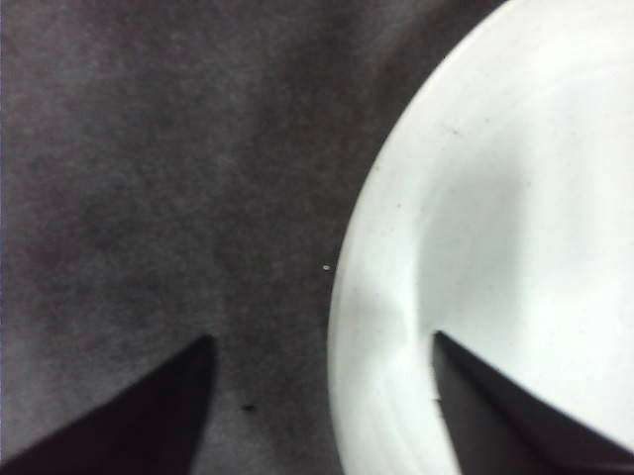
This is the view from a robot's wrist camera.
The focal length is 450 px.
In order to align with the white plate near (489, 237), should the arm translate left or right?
Right.
